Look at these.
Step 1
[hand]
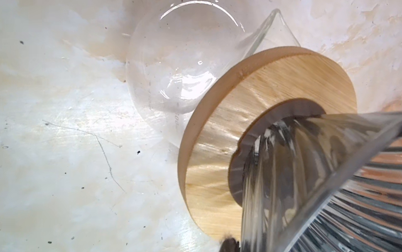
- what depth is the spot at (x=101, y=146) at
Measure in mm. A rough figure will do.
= 236
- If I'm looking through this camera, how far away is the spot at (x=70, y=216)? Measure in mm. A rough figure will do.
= 256
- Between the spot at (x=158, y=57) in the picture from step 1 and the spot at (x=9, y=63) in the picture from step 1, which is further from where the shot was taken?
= spot at (x=158, y=57) in the picture from step 1
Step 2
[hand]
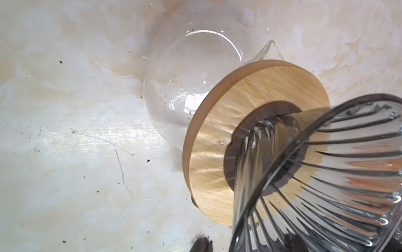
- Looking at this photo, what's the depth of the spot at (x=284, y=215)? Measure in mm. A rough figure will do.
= 173
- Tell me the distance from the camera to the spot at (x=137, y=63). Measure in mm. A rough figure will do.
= 239
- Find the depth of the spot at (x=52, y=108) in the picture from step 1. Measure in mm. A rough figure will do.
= 210
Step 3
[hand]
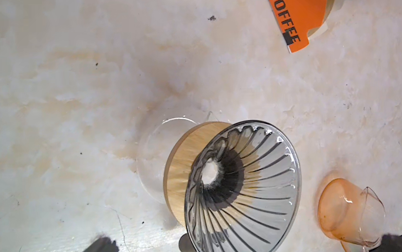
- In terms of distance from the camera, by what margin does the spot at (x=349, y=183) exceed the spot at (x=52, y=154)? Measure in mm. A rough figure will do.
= 177
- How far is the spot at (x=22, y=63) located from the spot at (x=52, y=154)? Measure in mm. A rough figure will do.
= 92
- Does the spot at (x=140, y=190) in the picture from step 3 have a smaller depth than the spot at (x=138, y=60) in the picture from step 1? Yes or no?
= No.
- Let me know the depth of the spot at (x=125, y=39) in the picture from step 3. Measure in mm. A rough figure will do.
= 349
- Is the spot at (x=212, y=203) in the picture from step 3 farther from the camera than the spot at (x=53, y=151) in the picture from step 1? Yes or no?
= Yes.
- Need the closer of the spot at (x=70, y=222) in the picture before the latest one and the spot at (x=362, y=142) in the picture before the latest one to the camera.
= spot at (x=362, y=142) in the picture before the latest one
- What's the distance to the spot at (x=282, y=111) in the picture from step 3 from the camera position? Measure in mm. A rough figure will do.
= 455
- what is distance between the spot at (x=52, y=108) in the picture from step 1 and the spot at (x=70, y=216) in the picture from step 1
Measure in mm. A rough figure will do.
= 92
